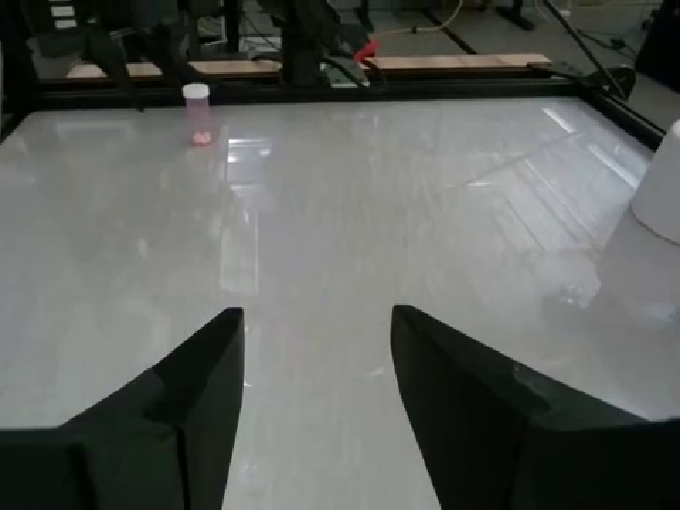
Q1. How far should I advance the hand so its fingertips are level with the small pink-filled bottle at 196,91, in centimeters? Number only.
A1. 42

Q2. How far across, left or right, is the small pink-filled bottle at 196,91 from the jaws, in centimeters? Number only. Use signs: + is right.
A2. -10

Q3. As seen by the hand camera, should the hand move up or down to line up on the small pink-filled bottle at 196,91?
A3. up

